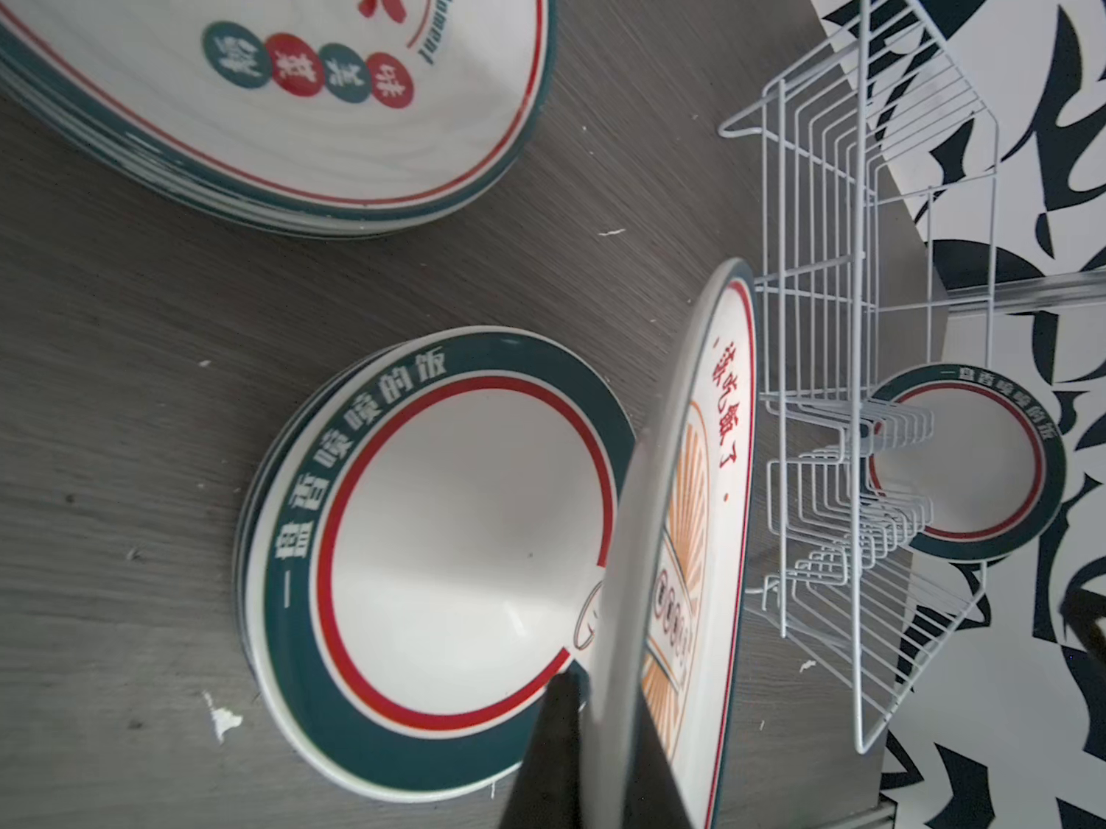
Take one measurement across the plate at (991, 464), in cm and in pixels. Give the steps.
Physical size: about 16.6 cm
Edge pixels: (961, 561), (973, 366)
Apparent size = sqrt((973 - 961)^2 + (561 - 366)^2) = 195 px
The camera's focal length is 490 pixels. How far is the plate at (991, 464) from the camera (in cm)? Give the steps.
Distance = focal length * physical size / apparent size = 490 * 16.6 / 195 = 41.7 cm
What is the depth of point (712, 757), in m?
0.179
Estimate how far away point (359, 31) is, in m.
0.178
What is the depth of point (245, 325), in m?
0.187
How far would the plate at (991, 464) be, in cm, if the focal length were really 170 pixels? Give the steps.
Distance = focal length * physical size / apparent size = 170 * 16.6 / 195 = 14.5 cm
